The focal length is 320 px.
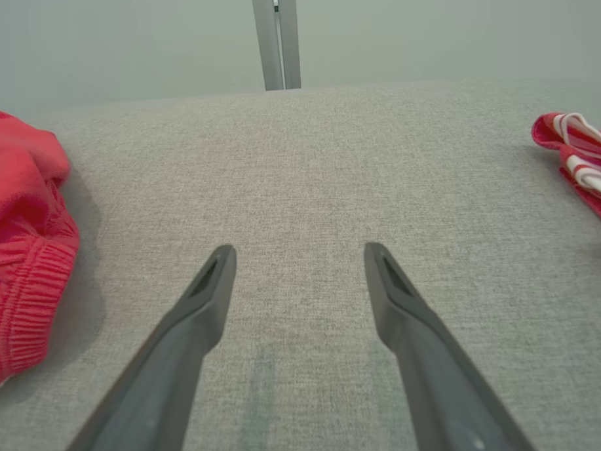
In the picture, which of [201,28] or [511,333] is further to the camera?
[201,28]

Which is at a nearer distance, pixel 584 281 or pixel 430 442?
pixel 430 442

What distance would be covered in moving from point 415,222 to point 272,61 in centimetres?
55.8

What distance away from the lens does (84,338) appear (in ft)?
0.482

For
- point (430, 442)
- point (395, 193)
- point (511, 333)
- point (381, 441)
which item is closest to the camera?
point (430, 442)

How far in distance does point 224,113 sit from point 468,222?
23.9 cm

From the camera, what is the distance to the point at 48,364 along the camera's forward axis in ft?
0.458

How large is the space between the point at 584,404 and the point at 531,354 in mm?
23

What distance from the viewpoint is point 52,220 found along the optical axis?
16.0 centimetres

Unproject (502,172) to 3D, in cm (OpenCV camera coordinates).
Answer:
(13.4, -3.6, 21.8)

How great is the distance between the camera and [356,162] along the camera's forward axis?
23.2cm

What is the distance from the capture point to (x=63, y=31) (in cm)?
58.3

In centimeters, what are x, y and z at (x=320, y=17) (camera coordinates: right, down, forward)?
(3.6, -37.4, 57.8)

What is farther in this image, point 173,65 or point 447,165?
point 173,65

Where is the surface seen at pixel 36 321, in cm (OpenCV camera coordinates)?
(-11.0, 4.0, 12.7)

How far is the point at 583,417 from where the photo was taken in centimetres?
11.9

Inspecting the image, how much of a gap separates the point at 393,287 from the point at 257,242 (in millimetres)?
107

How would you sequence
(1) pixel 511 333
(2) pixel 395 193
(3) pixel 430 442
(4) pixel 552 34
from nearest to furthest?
(3) pixel 430 442
(1) pixel 511 333
(2) pixel 395 193
(4) pixel 552 34

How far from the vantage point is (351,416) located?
12.3 cm

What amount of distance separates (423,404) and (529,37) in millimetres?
740

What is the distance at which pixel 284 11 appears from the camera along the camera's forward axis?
574 millimetres

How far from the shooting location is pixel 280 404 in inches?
4.98

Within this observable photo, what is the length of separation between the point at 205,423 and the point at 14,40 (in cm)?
83.4
